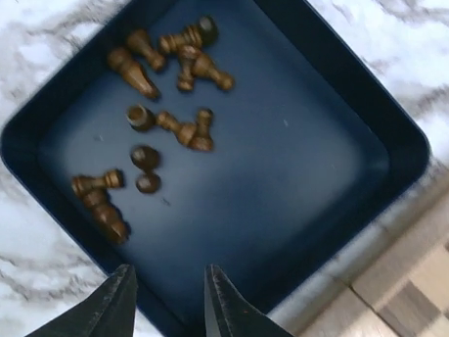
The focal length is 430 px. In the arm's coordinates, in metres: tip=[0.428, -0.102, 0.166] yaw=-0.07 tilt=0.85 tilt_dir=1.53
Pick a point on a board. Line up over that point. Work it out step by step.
Board: at (423, 298)
Going straight down, the gripper lands at: (186, 242)
Offset right in the image ≈ 0.151 m
Offset up in the image ≈ -0.034 m
Image right, in the arm's axes = (cos(yaw), sin(yaw)) = (cos(-0.07), sin(-0.07)) = (0.998, -0.070)
Image up, in the arm's axes = (-sin(yaw), cos(yaw)) = (0.070, 0.998)
Move = offset right · image right + offset up · image up = 0.151 · (0.998, -0.070) + (-0.034) · (0.070, 0.998) = (0.148, -0.045) m
Goal = tip + move = (0.428, -0.102) + (0.148, -0.045) = (0.576, -0.147) m
Distance to move = √(0.148² + (-0.045)²) = 0.155 m
Lined up before moving (within 0.02 m)? 0.155 ≥ 0.02, so no
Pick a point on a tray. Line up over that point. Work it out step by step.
Tray: at (262, 203)
Going straight down, the gripper lands at: (186, 242)
Offset right in the image ≈ 0.052 m
Offset up in the image ≈ 0.028 m
Image right, in the arm's axes = (cos(yaw), sin(yaw)) = (cos(-0.07), sin(-0.07)) = (0.998, -0.070)
Image up, in the arm's axes = (-sin(yaw), cos(yaw)) = (0.070, 0.998)
Move = offset right · image right + offset up · image up = 0.052 · (0.998, -0.070) + 0.028 · (0.070, 0.998) = (0.054, 0.024) m
Goal = tip + move = (0.428, -0.102) + (0.054, 0.024) = (0.482, -0.078) m
Distance to move = √(0.054² + 0.024²) = 0.059 m
Lined up before moving (within 0.02 m)? 0.059 ≥ 0.02, so no
